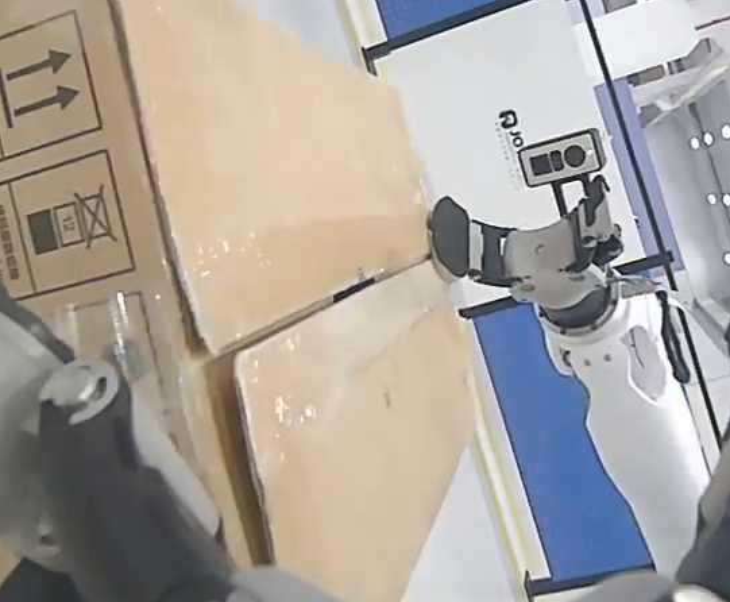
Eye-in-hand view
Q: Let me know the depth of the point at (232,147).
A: It's 21.0 cm away.
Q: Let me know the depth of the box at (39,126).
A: It's 17.5 cm away.
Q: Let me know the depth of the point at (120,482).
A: It's 8.0 cm away.
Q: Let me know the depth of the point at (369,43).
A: It's 321.8 cm away.
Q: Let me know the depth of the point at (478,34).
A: It's 301.4 cm away.
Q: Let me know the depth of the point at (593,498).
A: It's 322.4 cm away.
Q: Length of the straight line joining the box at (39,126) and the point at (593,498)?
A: roughly 343.8 cm
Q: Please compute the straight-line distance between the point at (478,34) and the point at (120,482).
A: Estimated: 327.2 cm.
